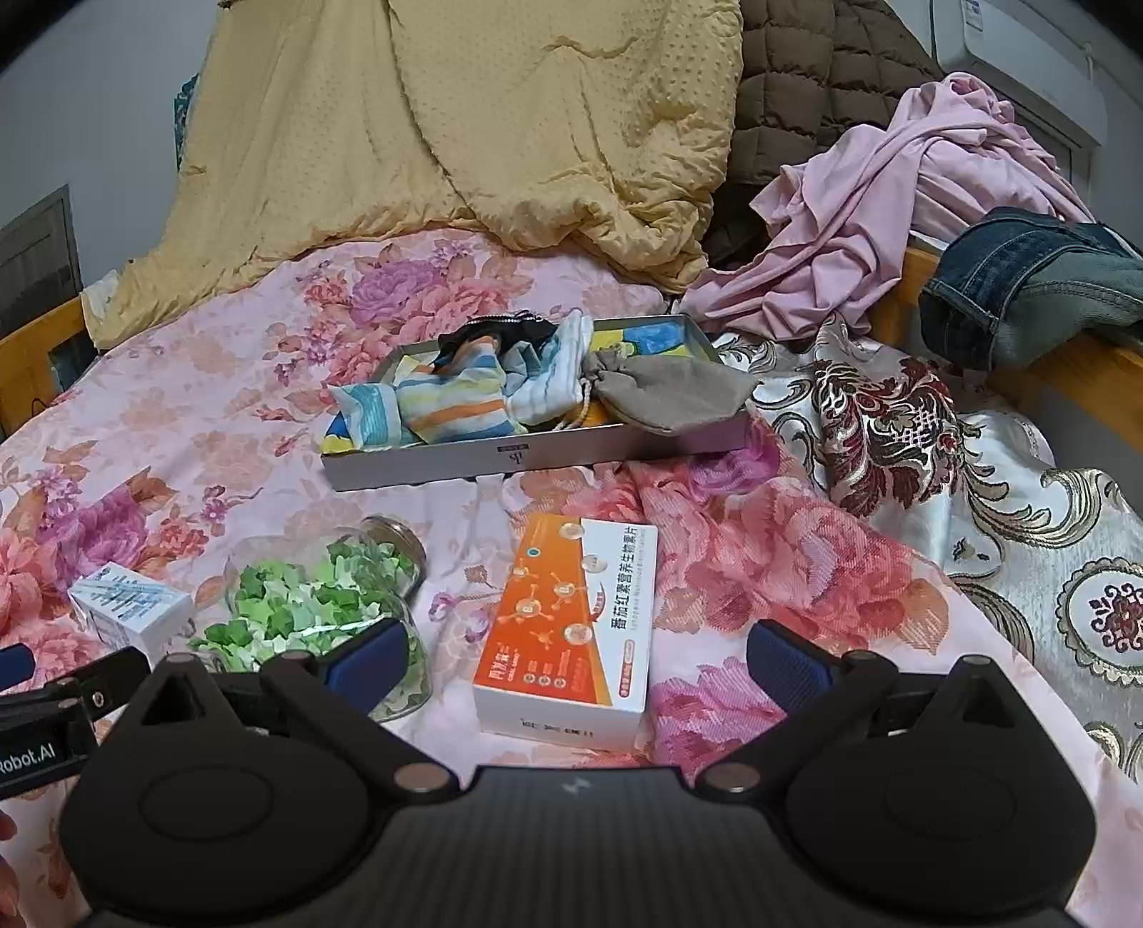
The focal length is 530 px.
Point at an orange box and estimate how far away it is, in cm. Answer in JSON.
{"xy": [572, 622], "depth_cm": 24.8}
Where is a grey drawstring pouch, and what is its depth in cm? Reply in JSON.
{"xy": [672, 390], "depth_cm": 39.6}
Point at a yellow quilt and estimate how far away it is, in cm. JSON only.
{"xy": [501, 115], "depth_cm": 74.9}
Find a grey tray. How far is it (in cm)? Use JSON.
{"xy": [543, 450], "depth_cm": 40.0}
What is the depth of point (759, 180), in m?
0.601
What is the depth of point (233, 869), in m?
0.034
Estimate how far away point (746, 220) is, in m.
0.692
